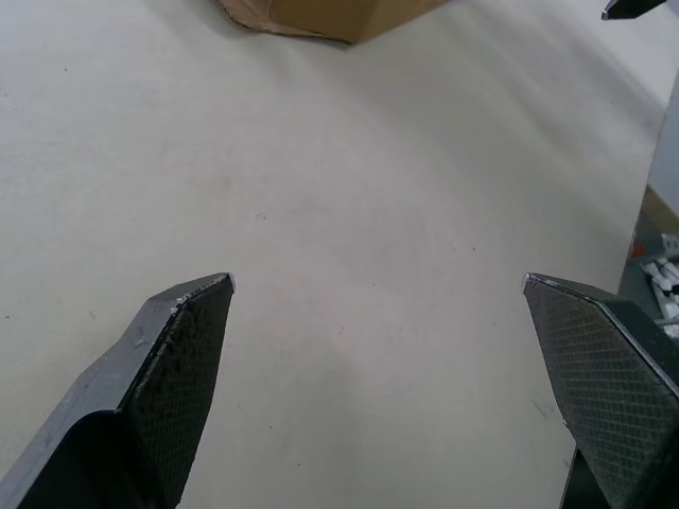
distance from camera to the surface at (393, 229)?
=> 14.9 cm
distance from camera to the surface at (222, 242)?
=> 11.8 cm
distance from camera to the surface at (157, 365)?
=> 6.2 cm
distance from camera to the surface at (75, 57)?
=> 12.4 cm
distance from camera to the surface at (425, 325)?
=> 13.5 cm
